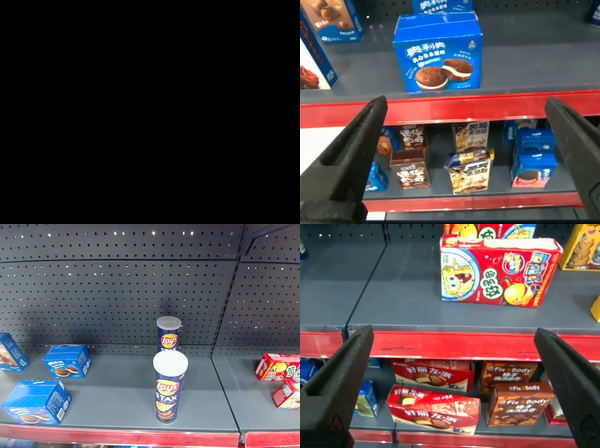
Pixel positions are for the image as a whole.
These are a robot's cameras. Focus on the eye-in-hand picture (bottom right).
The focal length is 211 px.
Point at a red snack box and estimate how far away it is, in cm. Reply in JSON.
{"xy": [499, 269], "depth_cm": 30.2}
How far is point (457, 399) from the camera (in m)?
0.639
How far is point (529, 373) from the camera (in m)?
0.660
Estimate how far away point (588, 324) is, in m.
0.312
